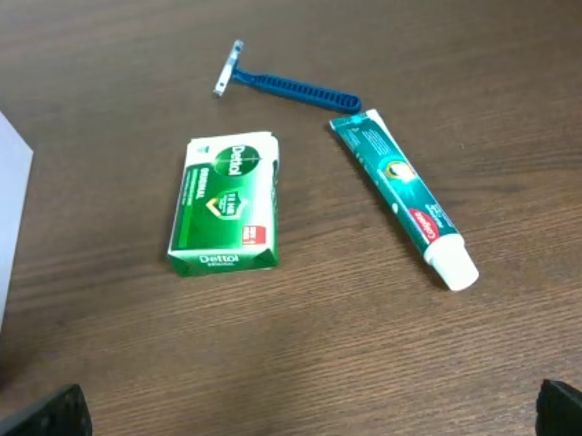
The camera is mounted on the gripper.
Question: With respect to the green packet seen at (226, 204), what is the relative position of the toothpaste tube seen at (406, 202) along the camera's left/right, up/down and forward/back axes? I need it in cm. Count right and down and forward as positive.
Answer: +10.0, -0.1, +0.0

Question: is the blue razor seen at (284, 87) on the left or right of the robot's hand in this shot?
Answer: left

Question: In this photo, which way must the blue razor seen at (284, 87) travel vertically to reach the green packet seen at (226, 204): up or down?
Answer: down

